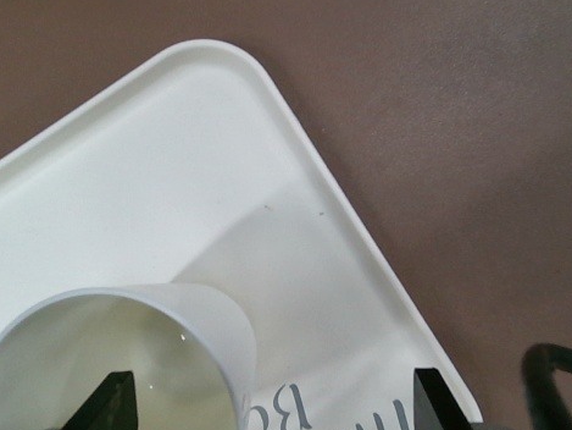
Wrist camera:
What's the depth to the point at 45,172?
about 0.215 m
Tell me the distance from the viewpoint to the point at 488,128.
about 0.198 m
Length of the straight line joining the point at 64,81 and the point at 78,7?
about 0.034 m
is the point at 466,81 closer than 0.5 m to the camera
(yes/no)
yes
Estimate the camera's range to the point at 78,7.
about 0.216 m
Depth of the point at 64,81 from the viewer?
about 0.217 m
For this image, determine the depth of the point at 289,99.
about 0.207 m
